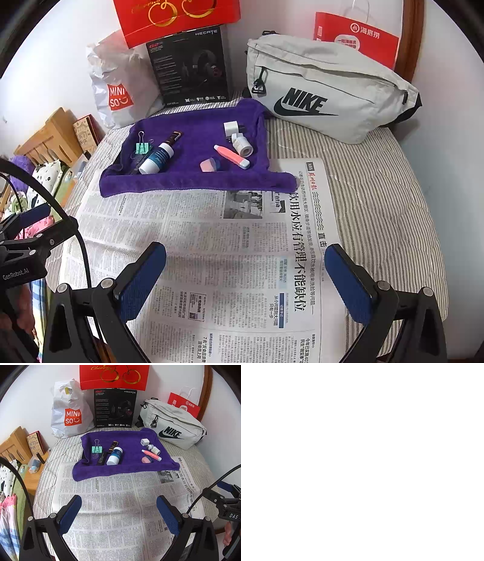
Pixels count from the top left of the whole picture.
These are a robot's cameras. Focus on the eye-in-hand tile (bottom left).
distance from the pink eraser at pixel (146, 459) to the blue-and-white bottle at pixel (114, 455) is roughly 5 inches
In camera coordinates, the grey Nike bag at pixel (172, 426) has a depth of 15 inches.
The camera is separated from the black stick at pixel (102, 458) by 13 inches.
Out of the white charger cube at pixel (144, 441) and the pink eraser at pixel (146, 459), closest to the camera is the pink eraser.
